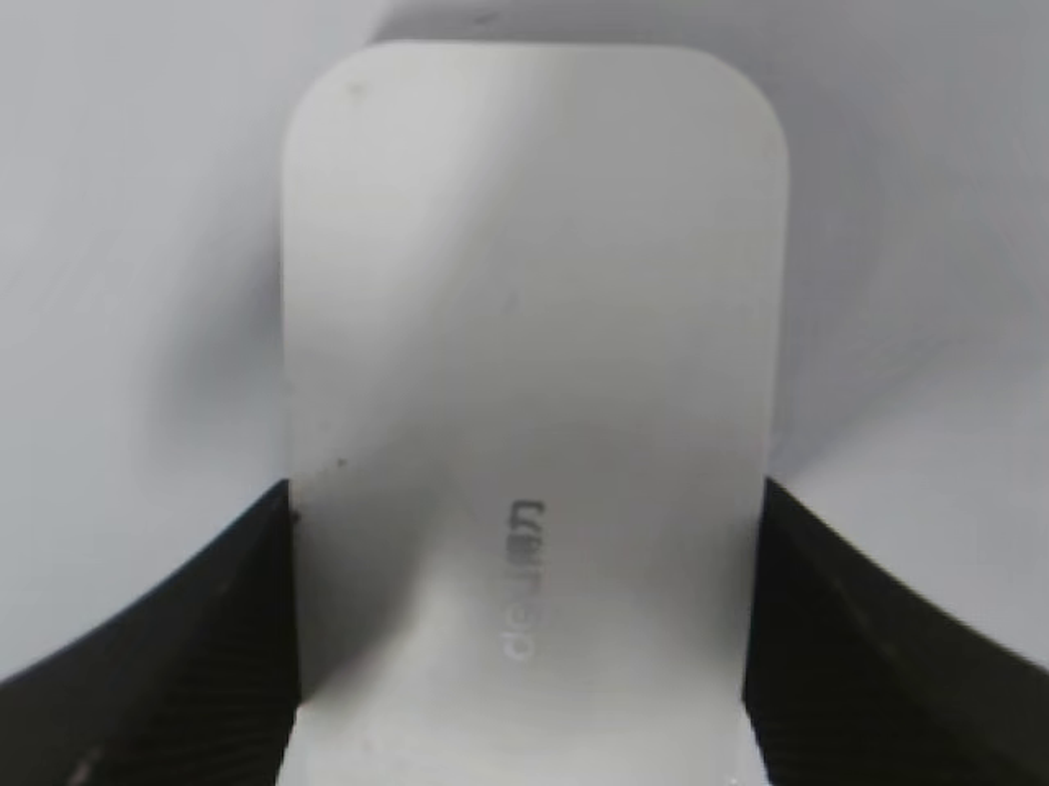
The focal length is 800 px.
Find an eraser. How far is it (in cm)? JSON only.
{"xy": [528, 411], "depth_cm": 10.8}
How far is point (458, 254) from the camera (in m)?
0.104
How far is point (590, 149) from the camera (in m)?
0.100
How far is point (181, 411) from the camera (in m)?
0.136
